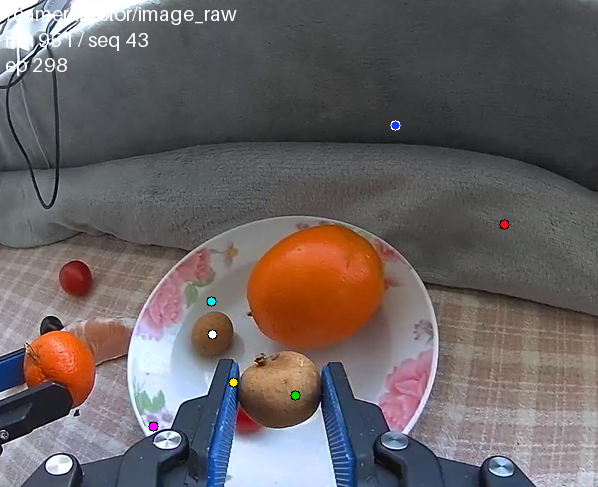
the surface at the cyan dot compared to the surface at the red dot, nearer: the surface at the red dot
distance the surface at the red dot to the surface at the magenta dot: 232 mm
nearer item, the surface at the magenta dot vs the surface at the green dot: the surface at the green dot
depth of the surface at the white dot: 207 mm
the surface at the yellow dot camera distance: 106 mm
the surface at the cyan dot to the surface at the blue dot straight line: 166 mm
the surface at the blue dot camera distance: 215 mm
